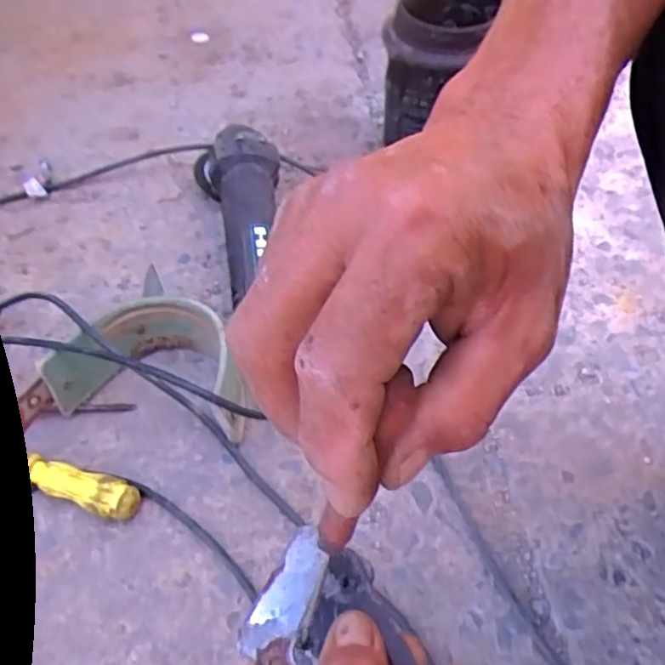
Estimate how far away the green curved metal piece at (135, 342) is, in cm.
57.8
